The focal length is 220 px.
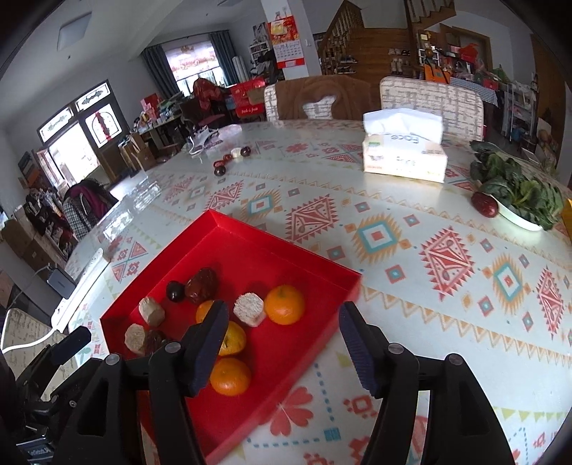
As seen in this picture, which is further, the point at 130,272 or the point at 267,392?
the point at 130,272

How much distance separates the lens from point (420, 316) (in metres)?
0.17

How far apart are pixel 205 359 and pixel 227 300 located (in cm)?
16.1

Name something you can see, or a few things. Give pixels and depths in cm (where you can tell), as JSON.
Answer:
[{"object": "single red date", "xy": [484, 204]}, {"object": "tissue box", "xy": [404, 153], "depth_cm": 27.7}]

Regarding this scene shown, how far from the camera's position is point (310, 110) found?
2.530 ft

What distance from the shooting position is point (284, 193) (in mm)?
353

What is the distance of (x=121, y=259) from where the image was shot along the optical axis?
357 mm

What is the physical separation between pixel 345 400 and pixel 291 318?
0.09 m

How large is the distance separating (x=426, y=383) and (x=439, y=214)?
0.26 m

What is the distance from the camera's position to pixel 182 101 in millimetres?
2768

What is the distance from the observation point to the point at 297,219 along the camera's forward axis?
300 mm

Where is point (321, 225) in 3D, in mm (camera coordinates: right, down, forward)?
(51, -28, 281)

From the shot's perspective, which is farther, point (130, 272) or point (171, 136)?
point (171, 136)

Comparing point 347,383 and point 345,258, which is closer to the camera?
point 347,383

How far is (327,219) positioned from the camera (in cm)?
28.5

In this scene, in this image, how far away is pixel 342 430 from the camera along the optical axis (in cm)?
12.3

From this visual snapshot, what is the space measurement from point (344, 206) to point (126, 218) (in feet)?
1.79

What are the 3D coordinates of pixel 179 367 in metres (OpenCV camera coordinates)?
(-0.038, 0.044, 0.065)
